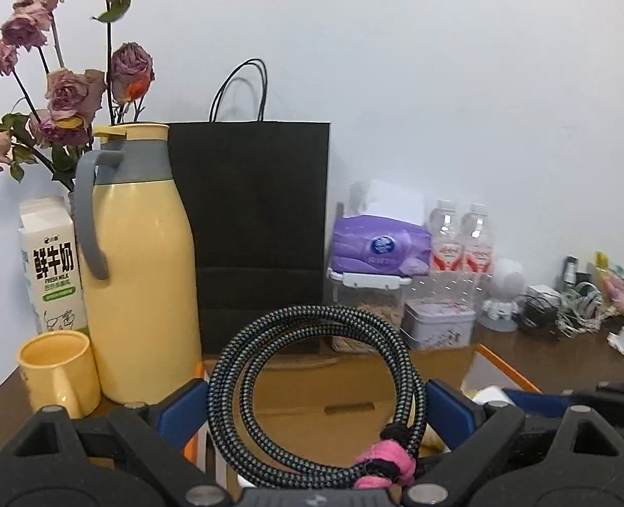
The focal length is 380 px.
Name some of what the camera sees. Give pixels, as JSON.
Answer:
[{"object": "coiled braided cable", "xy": [315, 388]}]

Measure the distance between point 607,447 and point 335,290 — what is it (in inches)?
18.44

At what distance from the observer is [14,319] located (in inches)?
23.40

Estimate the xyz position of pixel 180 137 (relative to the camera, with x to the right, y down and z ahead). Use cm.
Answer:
(-18.0, -16.2, 48.5)

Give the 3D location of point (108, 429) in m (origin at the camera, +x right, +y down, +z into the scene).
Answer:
(-0.052, 0.043, 0.079)

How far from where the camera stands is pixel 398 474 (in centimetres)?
10.2

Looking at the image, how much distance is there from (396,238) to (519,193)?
355 mm

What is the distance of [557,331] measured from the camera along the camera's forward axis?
24.87 inches

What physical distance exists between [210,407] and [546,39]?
884mm

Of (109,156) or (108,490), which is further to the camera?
(109,156)

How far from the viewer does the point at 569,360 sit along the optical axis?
0.524 m

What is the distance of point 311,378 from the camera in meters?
0.393

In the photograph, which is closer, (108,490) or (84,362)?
(108,490)

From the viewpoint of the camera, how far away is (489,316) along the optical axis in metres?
0.674

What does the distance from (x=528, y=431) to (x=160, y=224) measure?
37.6 cm

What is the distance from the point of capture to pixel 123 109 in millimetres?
417

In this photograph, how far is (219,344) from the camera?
0.538 m

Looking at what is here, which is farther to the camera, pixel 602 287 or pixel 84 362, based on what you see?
pixel 602 287
